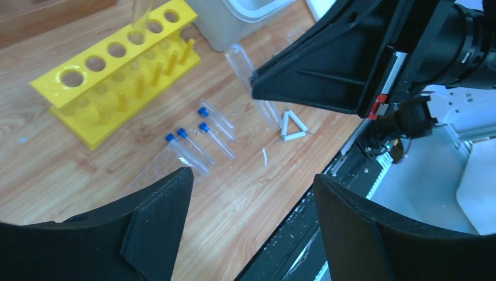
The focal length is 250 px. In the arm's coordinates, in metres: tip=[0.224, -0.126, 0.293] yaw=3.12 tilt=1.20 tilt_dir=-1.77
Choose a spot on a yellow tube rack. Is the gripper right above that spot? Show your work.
Yellow tube rack: pixel (143, 71)
Going straight down, the gripper lands at: (178, 199)
Error right in the picture ≈ -0.079 m
Error up in the picture ≈ 0.195 m
Picture right, in the arm's axes = (cos(yaw), sin(yaw)) = (cos(3.12), sin(3.12)) = (-1.000, 0.022)
Picture up, in the arm's axes = (-sin(yaw), cos(yaw)) = (-0.022, -1.000)
Move = error right * picture right + error up * picture up = -0.079 * (-1.000, 0.022) + 0.195 * (-0.022, -1.000) = (0.075, -0.197) m
New position = tip + move = (0.224, -0.126) + (0.075, -0.197) = (0.299, -0.323) m
Distance to move = sqrt(0.075^2 + (-0.197)^2) = 0.211 m
Lined up (within 0.02 m)? 0.211 >= 0.02, so no
